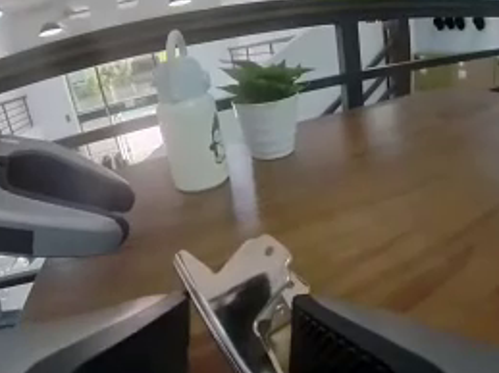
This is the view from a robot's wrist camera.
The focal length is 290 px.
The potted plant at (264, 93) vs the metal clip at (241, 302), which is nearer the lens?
That's the metal clip.

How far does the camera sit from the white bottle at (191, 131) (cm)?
About 37 centimeters from the camera.

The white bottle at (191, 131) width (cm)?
It measures about 7 centimeters.

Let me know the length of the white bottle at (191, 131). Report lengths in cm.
21 centimeters end to end.

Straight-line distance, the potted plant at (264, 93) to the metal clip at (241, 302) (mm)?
Close to 307 millimeters.

